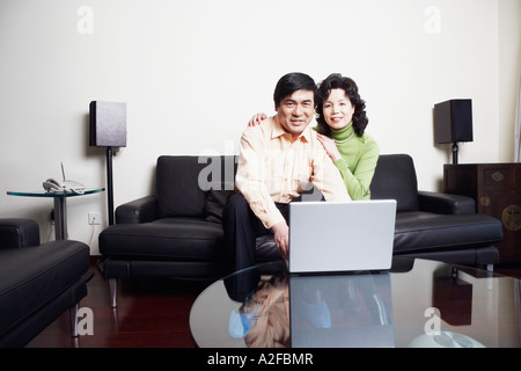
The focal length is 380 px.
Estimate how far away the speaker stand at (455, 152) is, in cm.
278.2
